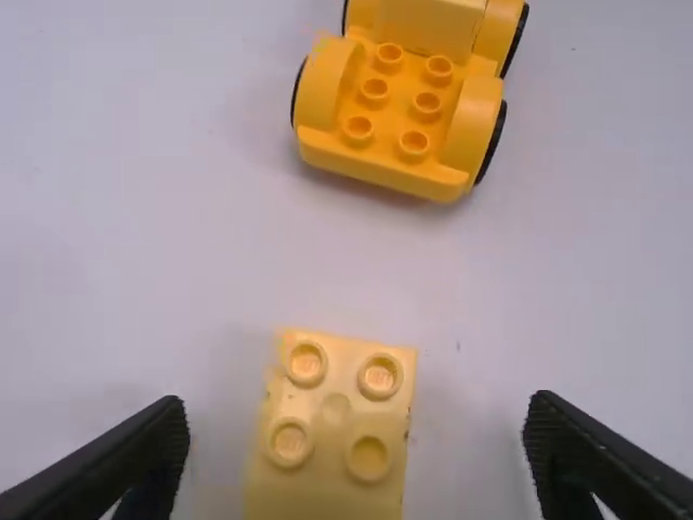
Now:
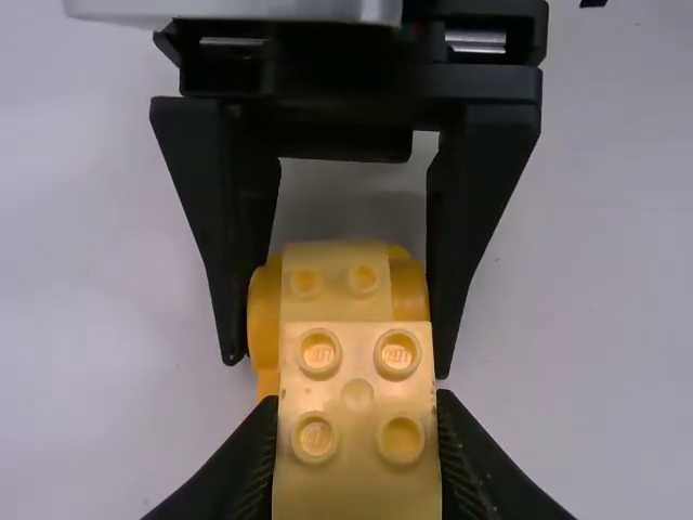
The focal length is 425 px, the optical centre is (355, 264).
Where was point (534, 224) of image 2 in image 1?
[625, 43]
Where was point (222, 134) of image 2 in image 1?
out of view
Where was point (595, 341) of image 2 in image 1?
[654, 139]
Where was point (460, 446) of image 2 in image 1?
on the gripper
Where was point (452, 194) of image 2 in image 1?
moved
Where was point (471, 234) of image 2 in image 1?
moved
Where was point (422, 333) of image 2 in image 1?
moved
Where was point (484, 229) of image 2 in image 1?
moved
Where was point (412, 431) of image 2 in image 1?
moved
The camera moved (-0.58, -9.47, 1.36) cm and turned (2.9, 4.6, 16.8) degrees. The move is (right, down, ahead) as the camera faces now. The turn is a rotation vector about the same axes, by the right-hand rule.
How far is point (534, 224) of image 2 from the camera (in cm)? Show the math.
In image 1: (625, 43)
Lens distortion: small
With the camera's turn undone = (625, 43) rotated by (-2.9, -4.6, -16.8) degrees = (507, 19)
Parallax in y = 19 − 224 = -205 px
Pixels from centre = 19 − 264 = -245 px
Depth = (focal length × move down − pixels from centre × move ahead) / parallax = (425 × (-9.47) − (-245) × 1.36) / (-205) = (-4024.75 − (-333.2)) / (-205) = -3691.55 / (-205) = 18.0 cm
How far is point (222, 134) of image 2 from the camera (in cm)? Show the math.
In image 1: out of view, so can't triangulate
Depth by eye ≈ 10.2 cm
